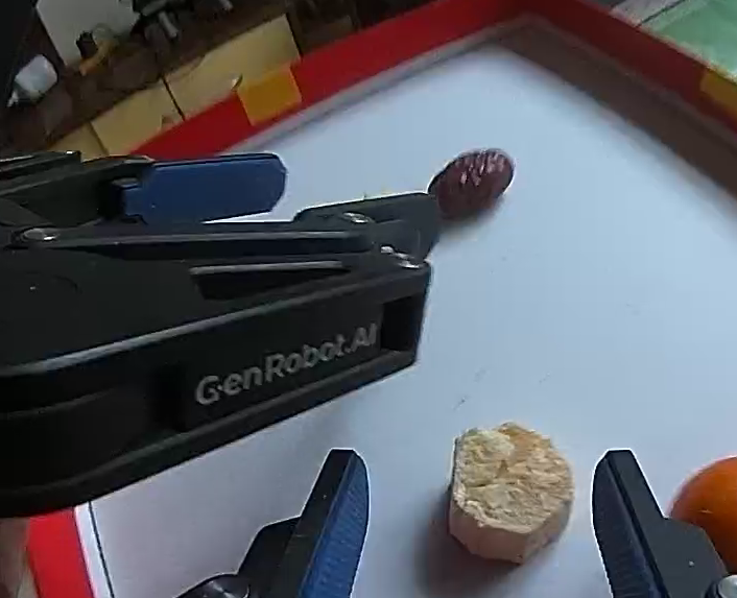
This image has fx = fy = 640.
Judging by eye, point (397, 176) is 9.4 in from the camera.
The range from the camera to point (357, 177) is 9.6 in.
From where the picture was taken, point (680, 212) is about 7.6 in away.
The range from the camera to point (488, 7) is 11.0 in.
Looking at point (327, 351) and point (477, 292), the one further back is point (477, 292).
The distance from the camera to point (105, 60) comes out to 66.6 in.
The actual distance between point (488, 7) and point (327, 351) is close to 9.6 in.
